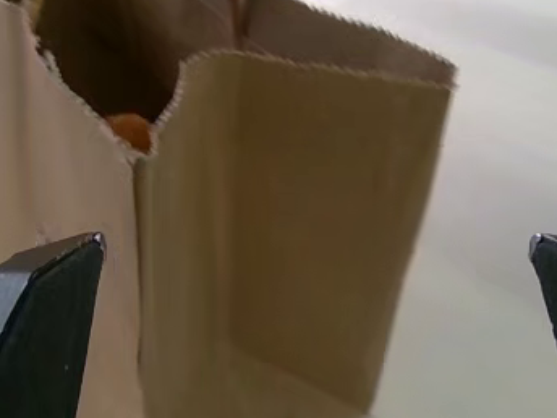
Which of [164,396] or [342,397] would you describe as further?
[342,397]

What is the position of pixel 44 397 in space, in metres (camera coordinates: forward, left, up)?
(0.076, 0.029, -0.023)

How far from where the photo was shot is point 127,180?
0.104m

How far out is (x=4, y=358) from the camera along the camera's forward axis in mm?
66

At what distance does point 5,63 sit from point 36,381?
8.4 centimetres

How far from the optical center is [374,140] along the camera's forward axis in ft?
0.488

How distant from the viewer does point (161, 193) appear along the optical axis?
0.374 feet

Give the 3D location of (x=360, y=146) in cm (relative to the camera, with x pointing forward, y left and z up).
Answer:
(14.9, -1.9, 1.4)

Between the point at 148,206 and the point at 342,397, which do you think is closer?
the point at 148,206

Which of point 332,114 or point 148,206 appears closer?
point 148,206

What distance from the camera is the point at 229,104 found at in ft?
0.426

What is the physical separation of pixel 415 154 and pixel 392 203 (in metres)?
0.015

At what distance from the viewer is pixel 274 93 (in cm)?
13.2

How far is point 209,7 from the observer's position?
0.183m

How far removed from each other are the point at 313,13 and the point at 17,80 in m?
0.079

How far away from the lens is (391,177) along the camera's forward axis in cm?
15.7

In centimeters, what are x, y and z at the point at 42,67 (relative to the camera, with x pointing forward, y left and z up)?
(12.0, 4.5, 2.7)

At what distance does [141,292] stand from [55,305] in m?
0.037

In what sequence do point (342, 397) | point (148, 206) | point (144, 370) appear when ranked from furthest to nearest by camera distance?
1. point (342, 397)
2. point (144, 370)
3. point (148, 206)

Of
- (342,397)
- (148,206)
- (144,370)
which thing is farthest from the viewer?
(342,397)

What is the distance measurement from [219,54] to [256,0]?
0.059 metres

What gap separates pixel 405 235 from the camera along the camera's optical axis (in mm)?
174
